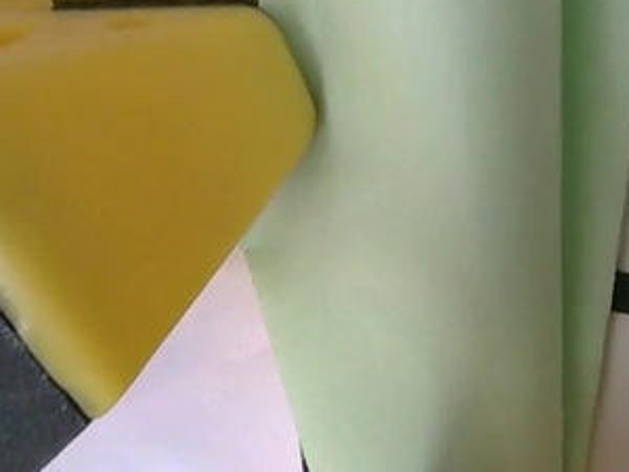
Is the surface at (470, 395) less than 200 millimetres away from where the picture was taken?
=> Yes
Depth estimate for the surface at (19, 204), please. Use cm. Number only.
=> 7.2
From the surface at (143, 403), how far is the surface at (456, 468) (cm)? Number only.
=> 7.4
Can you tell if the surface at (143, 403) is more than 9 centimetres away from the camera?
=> Yes
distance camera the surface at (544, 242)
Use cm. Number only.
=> 7.7
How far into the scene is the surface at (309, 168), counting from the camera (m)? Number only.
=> 0.097
